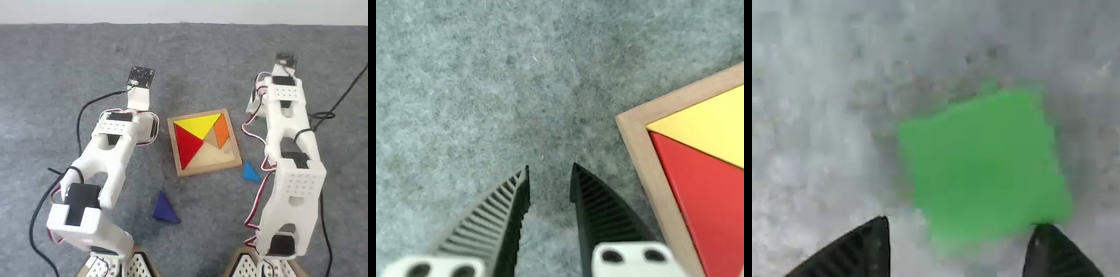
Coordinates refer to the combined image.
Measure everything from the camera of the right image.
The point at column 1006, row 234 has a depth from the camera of 133 millimeters.
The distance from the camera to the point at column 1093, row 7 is 117 millimeters.
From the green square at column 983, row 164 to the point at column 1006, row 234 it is 25 millimeters.
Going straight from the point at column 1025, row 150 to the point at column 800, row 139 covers 62 millimeters.
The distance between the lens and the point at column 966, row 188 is 123 millimeters.
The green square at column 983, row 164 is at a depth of 121 millimeters.
